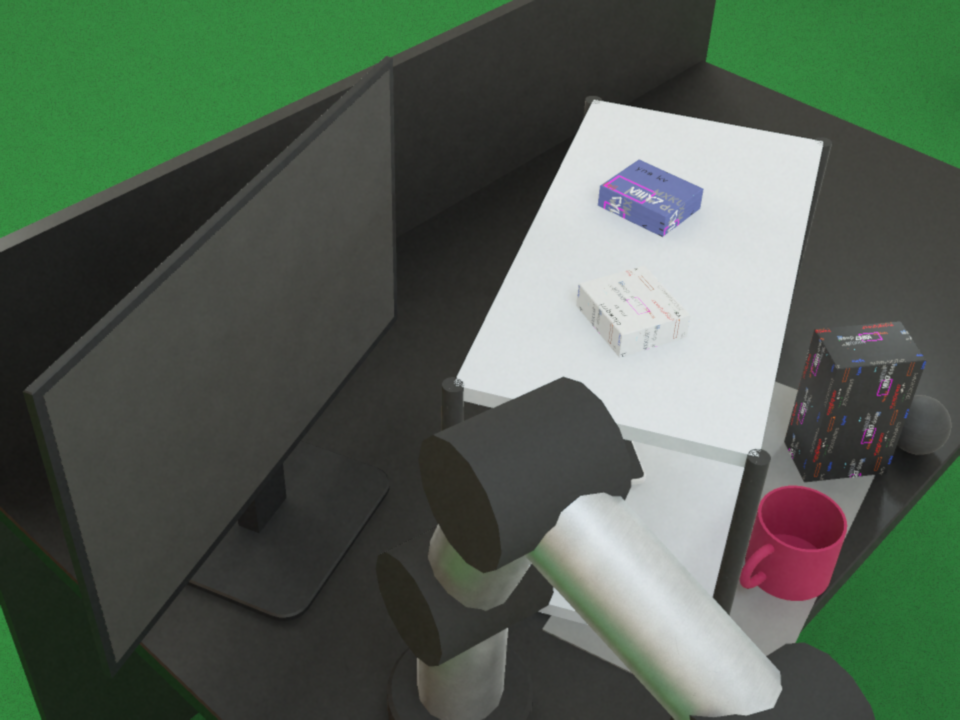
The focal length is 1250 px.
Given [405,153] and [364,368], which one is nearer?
[364,368]

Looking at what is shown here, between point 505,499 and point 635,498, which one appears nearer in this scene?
point 505,499

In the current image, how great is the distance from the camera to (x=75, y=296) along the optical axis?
52.31 inches

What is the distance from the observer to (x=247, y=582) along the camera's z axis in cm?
124.4

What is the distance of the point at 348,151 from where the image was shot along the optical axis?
3.932 ft

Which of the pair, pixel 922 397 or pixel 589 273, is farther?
pixel 922 397

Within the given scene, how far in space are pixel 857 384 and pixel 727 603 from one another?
0.299 meters

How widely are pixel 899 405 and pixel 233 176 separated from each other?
0.773 m

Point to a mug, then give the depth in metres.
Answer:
(797, 528), 1.308 metres

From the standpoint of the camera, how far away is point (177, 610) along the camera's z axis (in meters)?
1.228

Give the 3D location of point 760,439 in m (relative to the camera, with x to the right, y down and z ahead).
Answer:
(0.232, 0.066, 1.036)

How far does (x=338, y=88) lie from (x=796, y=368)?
2.127 ft

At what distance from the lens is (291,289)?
1173 millimetres

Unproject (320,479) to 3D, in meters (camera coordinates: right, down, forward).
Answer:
(-0.172, 0.129, 1.352)

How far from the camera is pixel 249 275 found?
3.573ft

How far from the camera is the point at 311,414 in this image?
4.269ft

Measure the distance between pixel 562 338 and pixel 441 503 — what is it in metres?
0.302

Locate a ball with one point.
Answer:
(925, 426)

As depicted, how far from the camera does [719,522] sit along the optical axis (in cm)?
131.2
